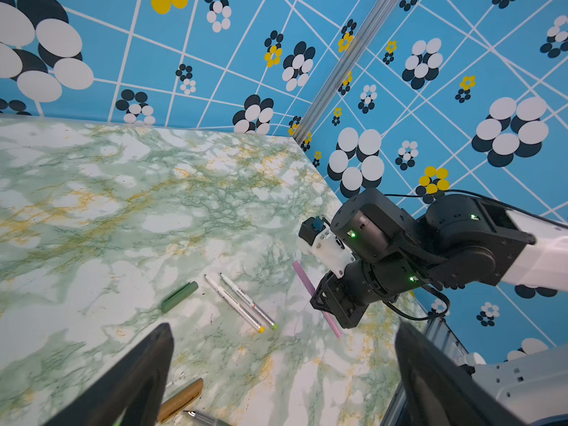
Q: Sideways adjustment for the pink pen at x=295, y=263 in mm? No need to be exact. Number only. Count left as positive.
A: -29
Q: The pink pen at x=295, y=263 — how far ahead of the fingertips along the approach axis in mm? No need to be exact. Number only.
A: 299
